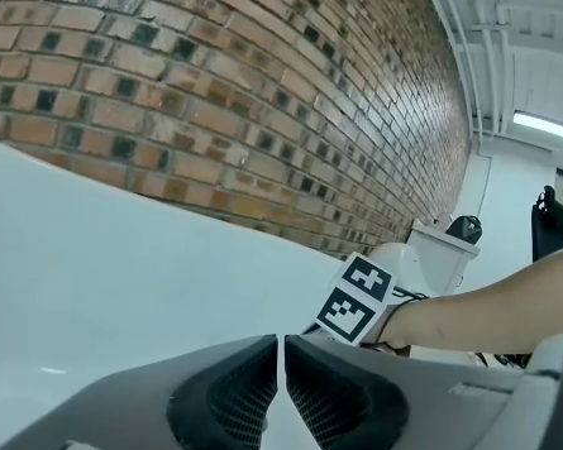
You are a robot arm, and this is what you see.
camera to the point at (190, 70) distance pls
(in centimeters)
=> The point at (190, 70) sits about 31.7 cm away.
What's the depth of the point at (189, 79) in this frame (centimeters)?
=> Close to 32.3 cm.
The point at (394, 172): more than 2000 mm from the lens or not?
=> No
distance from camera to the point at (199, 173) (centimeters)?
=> That's 40.7 cm.
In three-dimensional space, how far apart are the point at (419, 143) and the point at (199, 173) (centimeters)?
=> Around 120.9 cm, point to point.
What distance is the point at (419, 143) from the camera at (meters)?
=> Somewhere near 0.962 m.
